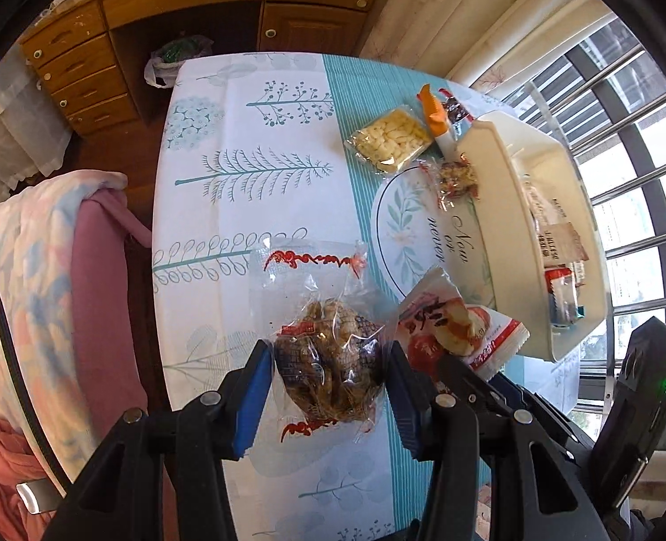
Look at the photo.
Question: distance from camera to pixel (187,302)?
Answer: 22.0 centimeters.

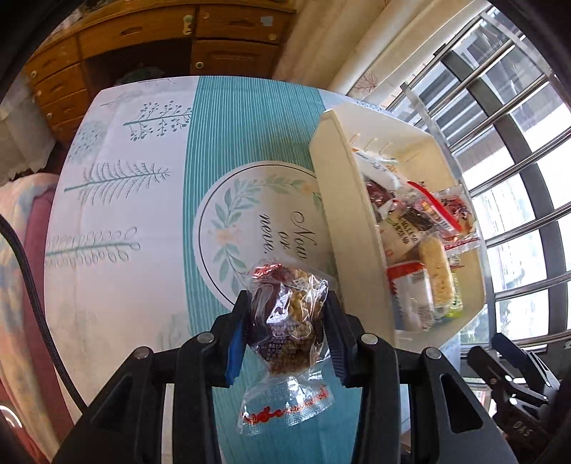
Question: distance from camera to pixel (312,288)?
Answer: 10.4 centimeters.

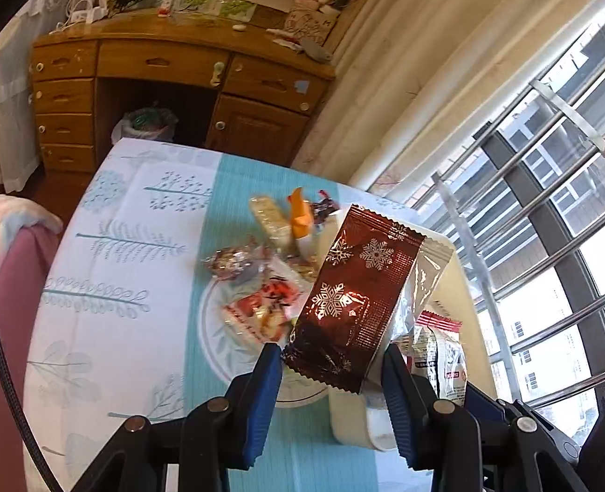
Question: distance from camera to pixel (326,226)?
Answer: 40.1 centimeters.

